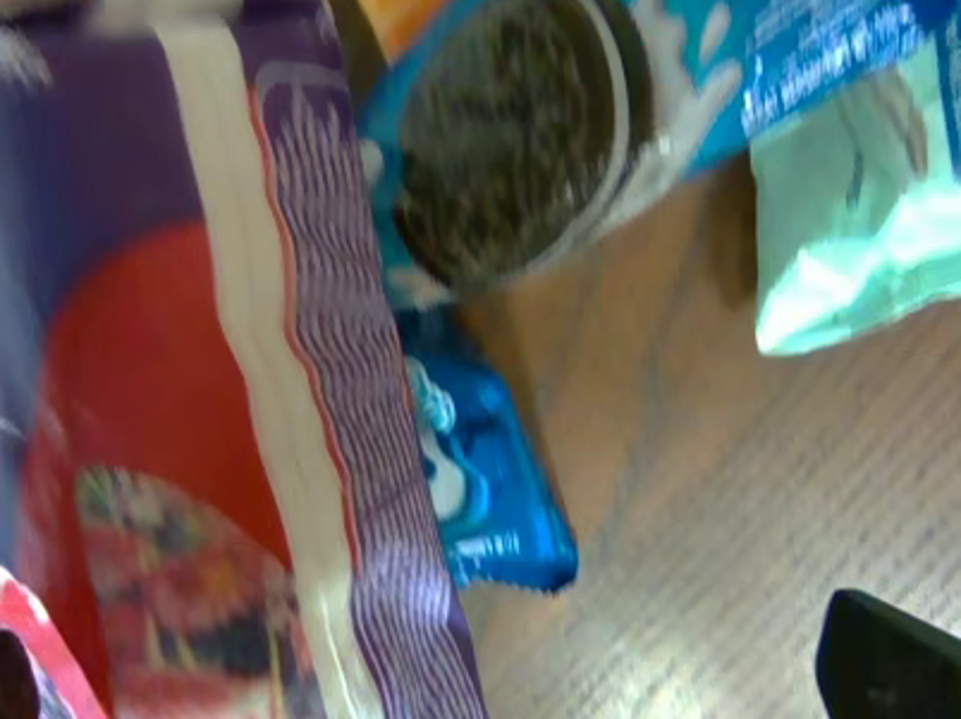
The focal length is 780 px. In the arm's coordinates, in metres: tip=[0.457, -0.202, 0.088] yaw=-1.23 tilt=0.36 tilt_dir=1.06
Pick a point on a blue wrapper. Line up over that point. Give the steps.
Blue wrapper: pixel (510, 543)
Where the gripper would land: (433, 618)
Offset right in the image ≈ 0.004 m
Offset up in the image ≈ -0.010 m (as if seen from straight overhead; perspective puts the point's pixel above the landing spot)
Image right, in the arm's axes = (cos(yaw), sin(yaw)) = (cos(-1.23), sin(-1.23)) = (0.334, -0.942)
Image up, in the arm's axes = (-sin(yaw), cos(yaw)) = (0.942, 0.334)
Move = offset right · image right + offset up · image up = 0.004 · (0.334, -0.942) + (-0.010) · (0.942, 0.334) = (-0.008, -0.007) m
New position = tip + move = (0.457, -0.202) + (-0.008, -0.007) = (0.449, -0.209) m
Distance to move = √((-0.008)² + (-0.007)²) = 0.011 m
Already lined up (within 0.02 m)? 0.011 < 0.02, so yes
